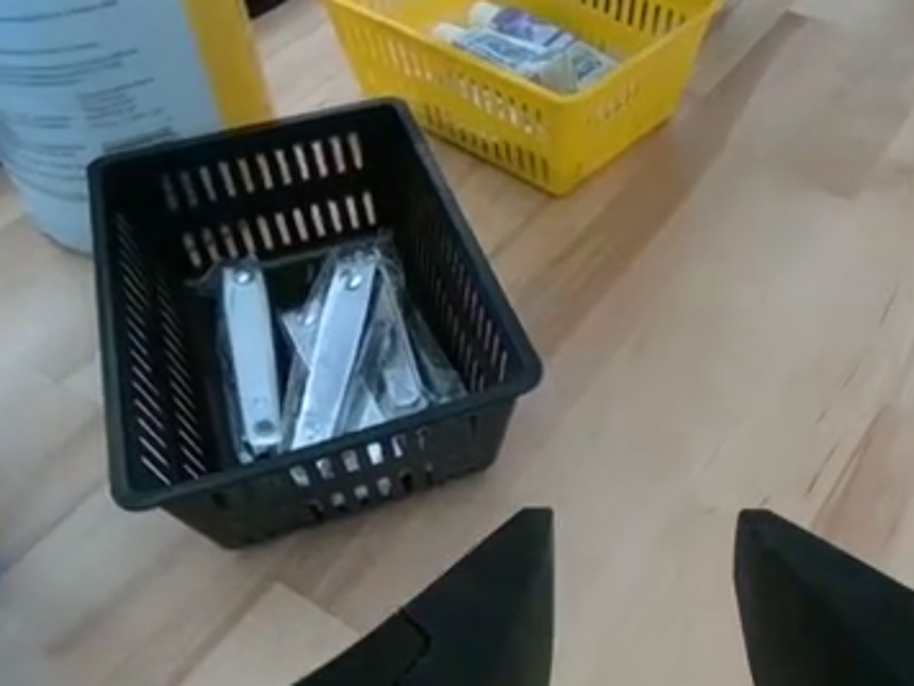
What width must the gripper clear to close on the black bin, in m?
approximately 0.112 metres
